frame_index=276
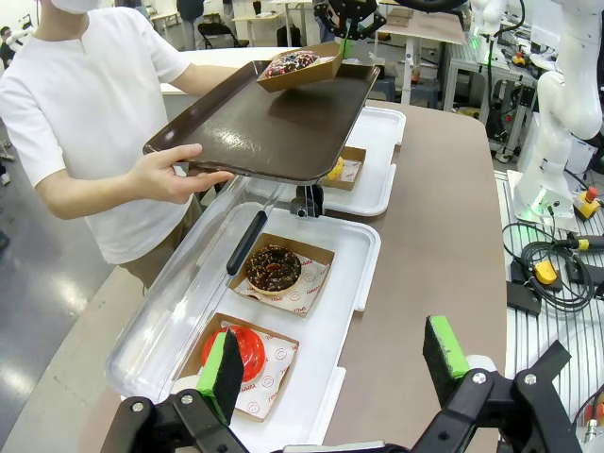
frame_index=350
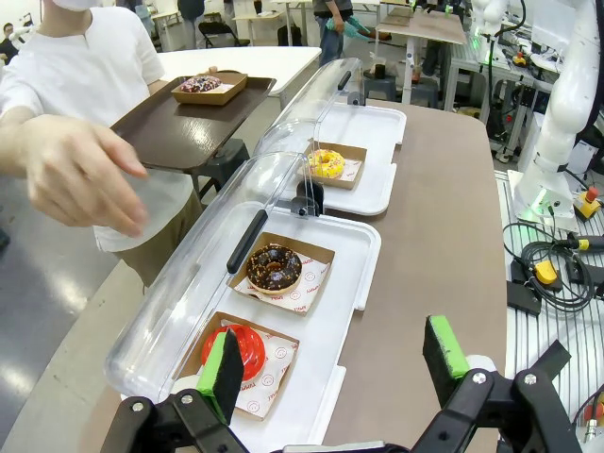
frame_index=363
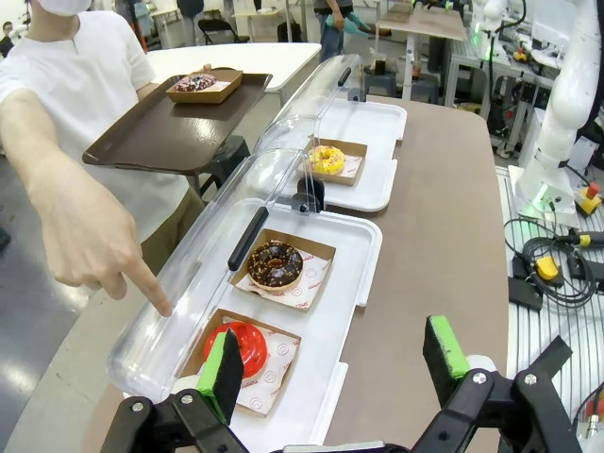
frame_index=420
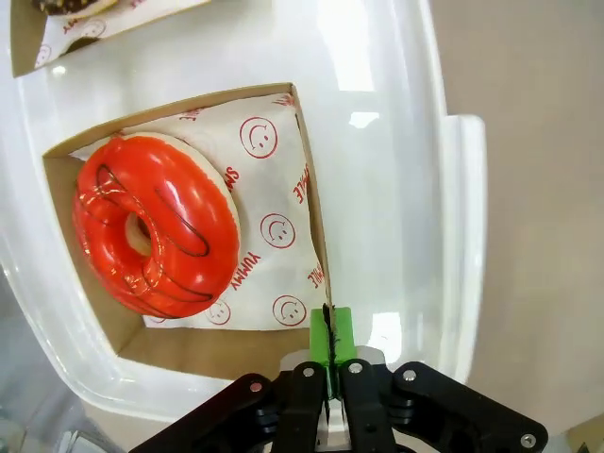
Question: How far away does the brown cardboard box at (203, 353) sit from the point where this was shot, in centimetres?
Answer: 18.3 cm.

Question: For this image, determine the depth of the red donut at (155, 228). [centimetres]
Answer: 13.8 cm.

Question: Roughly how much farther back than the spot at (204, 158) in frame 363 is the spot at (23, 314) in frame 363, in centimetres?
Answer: 99.9 cm.

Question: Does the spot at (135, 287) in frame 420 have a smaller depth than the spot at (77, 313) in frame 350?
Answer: Yes.

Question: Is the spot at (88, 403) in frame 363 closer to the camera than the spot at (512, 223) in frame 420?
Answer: No.

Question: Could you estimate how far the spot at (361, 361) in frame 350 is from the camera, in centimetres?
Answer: 47.9 cm.

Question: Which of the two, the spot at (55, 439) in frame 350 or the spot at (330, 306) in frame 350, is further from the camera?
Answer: The spot at (55, 439) in frame 350.

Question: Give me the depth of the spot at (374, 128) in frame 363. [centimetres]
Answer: 88.1 cm.

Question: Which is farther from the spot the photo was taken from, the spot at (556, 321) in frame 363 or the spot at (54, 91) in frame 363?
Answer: The spot at (556, 321) in frame 363.

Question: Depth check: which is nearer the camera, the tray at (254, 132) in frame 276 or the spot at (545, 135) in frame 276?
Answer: The tray at (254, 132) in frame 276.

